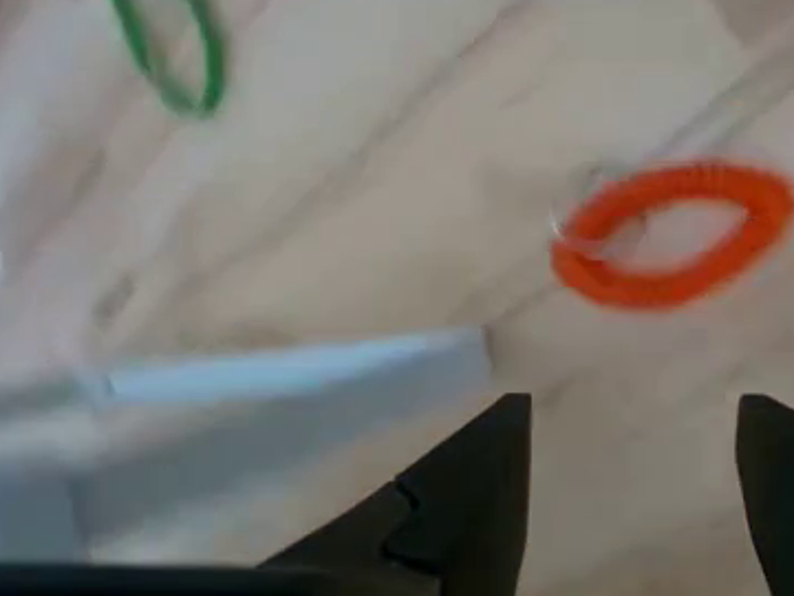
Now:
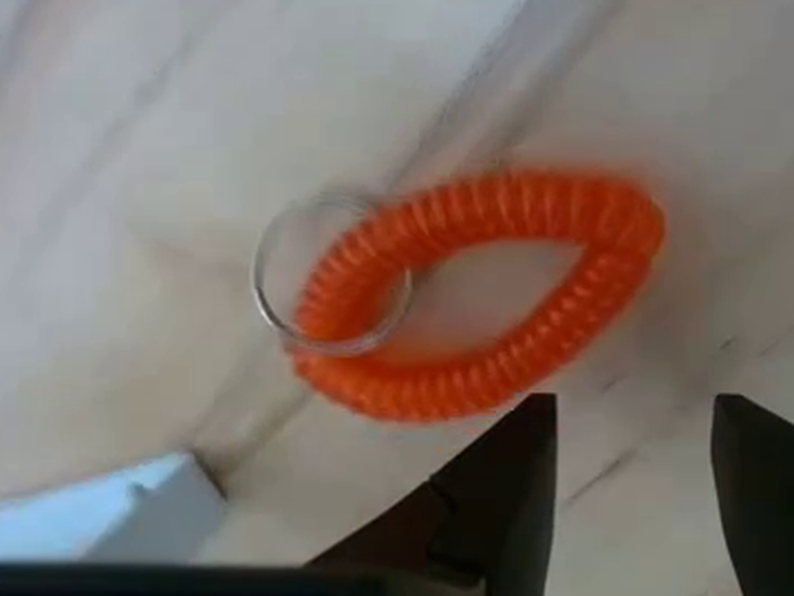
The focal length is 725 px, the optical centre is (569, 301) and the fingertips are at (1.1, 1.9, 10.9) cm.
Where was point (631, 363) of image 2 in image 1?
[758, 294]
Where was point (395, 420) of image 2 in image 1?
[608, 306]
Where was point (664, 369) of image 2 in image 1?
[779, 302]
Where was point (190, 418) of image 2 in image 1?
[483, 287]
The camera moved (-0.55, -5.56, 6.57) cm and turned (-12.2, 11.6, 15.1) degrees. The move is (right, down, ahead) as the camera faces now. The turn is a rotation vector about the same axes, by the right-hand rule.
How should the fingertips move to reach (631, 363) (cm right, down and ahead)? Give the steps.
Match in image 1: (758, 294)
Lens distortion: small
With the camera's turn undone = (758, 294) rotated by (12.2, -11.6, -15.1) degrees = (583, 110)
Disparity in y = 110 - 363 = -253 px
Pixels from centre = 110 - 301 = -191 px
Depth = (focal length * move down - pixels from centre * move ahead) / disparity = (725 * (-5.56) - (-191) * 6.57) / (-253) = (-4031 - (-1254.87)) / (-253) = -2776.13 / (-253) = 11.0 cm
Right of the camera = (x - centre x) * depth / focal length = (631 - 569) * 11.0 / 725 = 0.9 cm
Down from the camera = (y - centre y) * depth / focal length = (363 - 301) * 11.0 / 725 = 0.9 cm
From the fingertips = (right, down, depth) - fingertips = (0.9, 0.9, 11.0) - (1.1, 1.9, 10.9) = (-0.2, -1.0, 0.1) cm
Between the fingers? yes
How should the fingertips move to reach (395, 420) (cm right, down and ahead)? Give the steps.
Match in image 1: (608, 306)
Lens distortion: small
With the camera's turn undone = (608, 306) rotated by (12.2, -11.6, -15.1) degrees = (440, 159)
Disparity in y = 159 - 420 = -261 px
Pixels from centre = 159 - 301 = -142 px
Depth = (focal length * move down - pixels from centre * move ahead) / disparity = (725 * (-5.56) - (-142) * 6.57) / (-261) = (-4031 - (-932.94)) / (-261) = -3098.06 / (-261) = 11.9 cm
Right of the camera = (x - centre x) * depth / focal length = (395 - 569) * 11.9 / 725 = -2.9 cm
Down from the camera = (y - centre y) * depth / focal length = (420 - 301) * 11.9 / 725 = 2.0 cm
From the fingertips = (right, down, depth) - fingertips = (-2.9, 2.0, 11.9) - (1.1, 1.9, 10.9) = (-4.0, 0.1, 1.0) cm
Between the fingers? maybe
